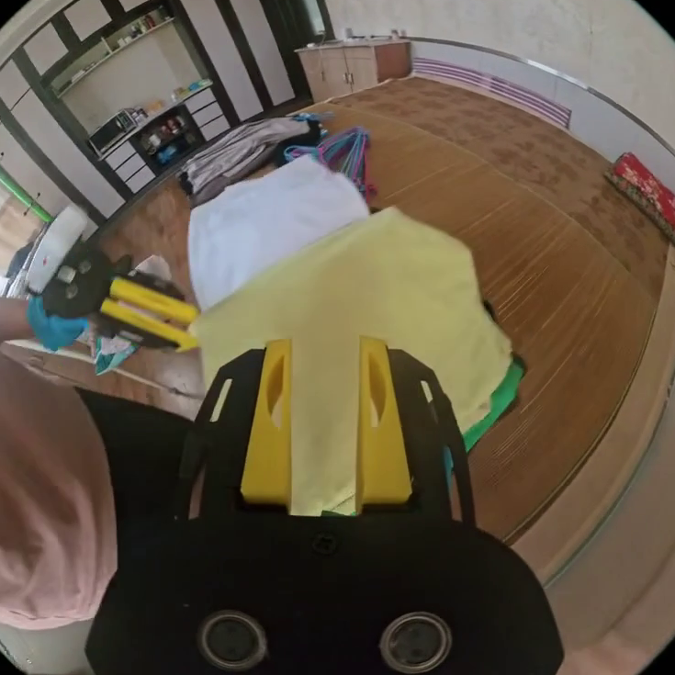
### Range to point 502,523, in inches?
14.8

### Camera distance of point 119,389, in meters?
1.506

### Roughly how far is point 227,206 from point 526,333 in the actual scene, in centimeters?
70.1

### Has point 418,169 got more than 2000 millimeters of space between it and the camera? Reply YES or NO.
NO

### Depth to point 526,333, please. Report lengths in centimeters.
52.8

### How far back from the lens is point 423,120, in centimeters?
108.5

